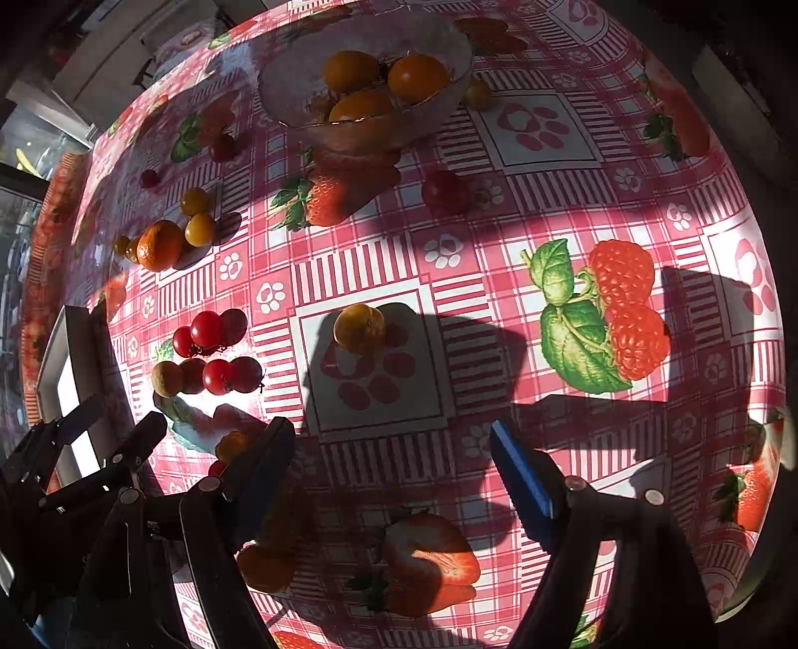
Quick one: is the yellow-orange tomato at column 359, row 330 under 36 mm wide? -> Yes
Need depth of the yellow-orange tomato at column 359, row 330 from the camera. I need it in millimetres. -> 135
How far apart are the dark red tomato at column 444, row 192 and the yellow-orange tomato at column 359, row 330 in real space, point to point? I need it in millimetres. -> 77
Find the distance between the dark red tomato at column 444, row 192 and the camera. I need it in millimetres. -> 133
